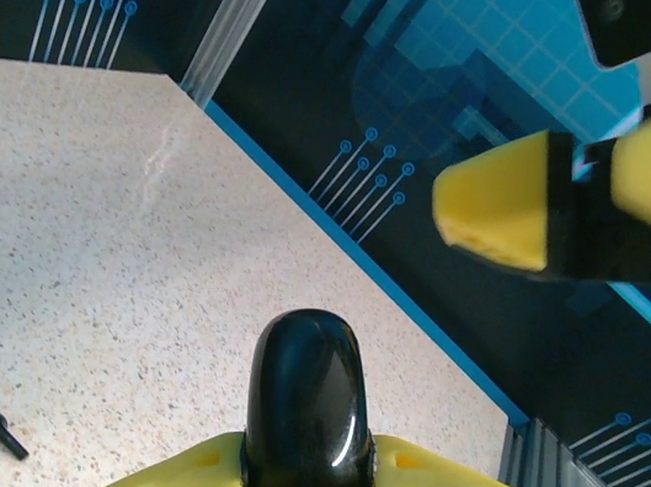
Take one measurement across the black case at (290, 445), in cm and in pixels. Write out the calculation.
Actual span ≈ 2.1 cm
Edge pixels: (243, 448), (372, 440)
Apparent span = sqrt((372 - 243)^2 + (448 - 440)^2) = 129 px
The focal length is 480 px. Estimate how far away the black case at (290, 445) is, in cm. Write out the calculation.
Distance = focal length * actual span / apparent span = 480 * 2.1 / 129 = 7.8 cm
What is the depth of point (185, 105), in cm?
69.6
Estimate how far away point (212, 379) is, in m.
0.392
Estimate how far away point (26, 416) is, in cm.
28.9
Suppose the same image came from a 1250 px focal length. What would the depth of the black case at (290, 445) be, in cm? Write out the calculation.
Distance = focal length * actual span / apparent span = 1250 * 2.1 / 129 = 20.3 cm
